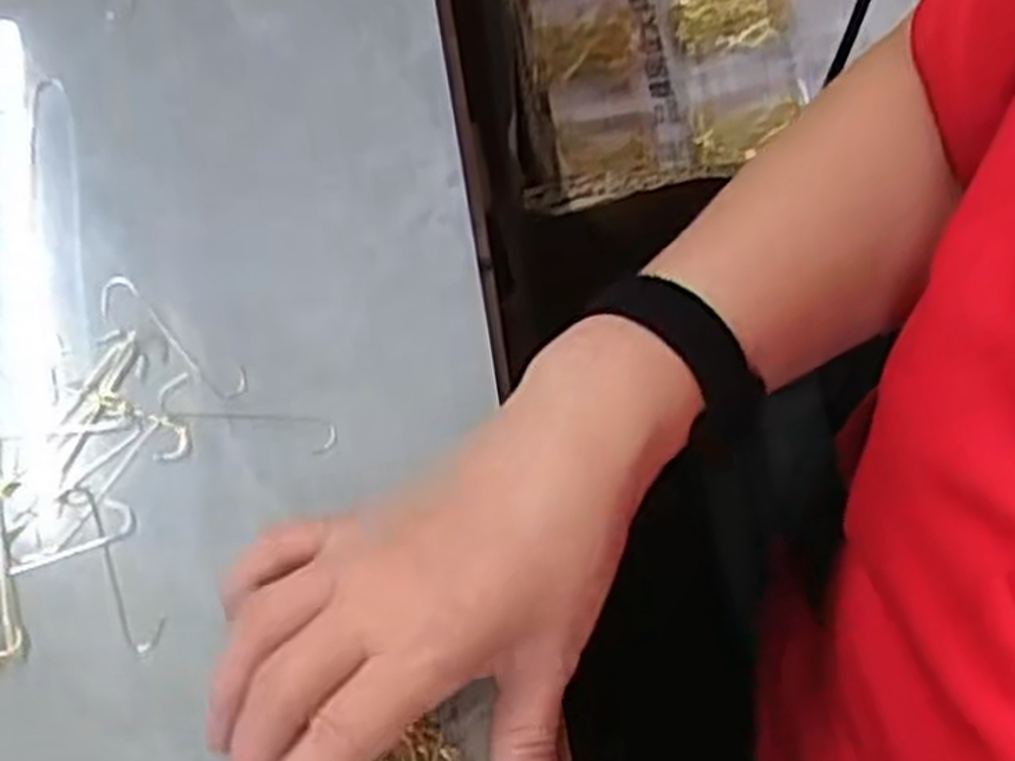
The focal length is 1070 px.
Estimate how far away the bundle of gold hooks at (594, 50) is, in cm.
67.4
